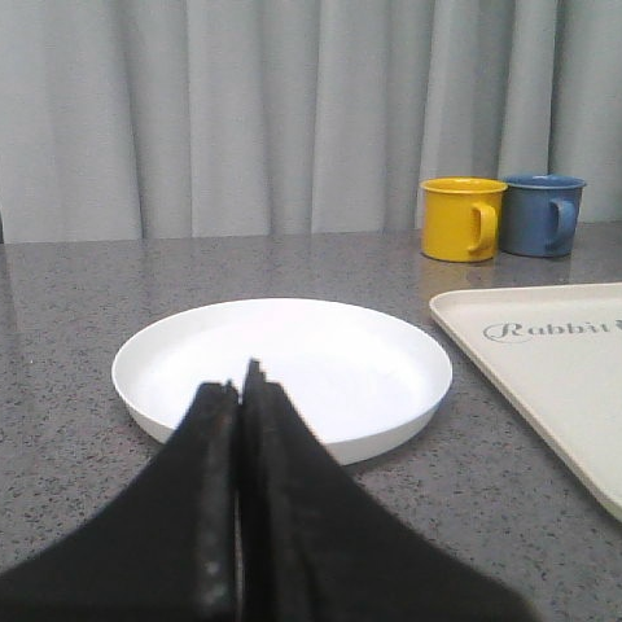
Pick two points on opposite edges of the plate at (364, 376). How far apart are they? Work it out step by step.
True span ≈ 17.8 cm
Edge pixels: (117, 355), (444, 395)
Span in pixels = √((444 - 117)² + (395 - 355)²) = 329 px
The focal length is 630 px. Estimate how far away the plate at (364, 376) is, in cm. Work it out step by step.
Distance from the camera = focal length · true span / span in pixels = 630 · 17.8 / 329 = 34.1 cm
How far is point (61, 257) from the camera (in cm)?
65.7
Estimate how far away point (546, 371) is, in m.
0.368
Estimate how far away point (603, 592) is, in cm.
21.4
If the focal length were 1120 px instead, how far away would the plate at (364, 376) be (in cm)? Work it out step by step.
Distance from the camera = focal length · true span / span in pixels = 1120 · 17.8 / 329 = 60.6 cm
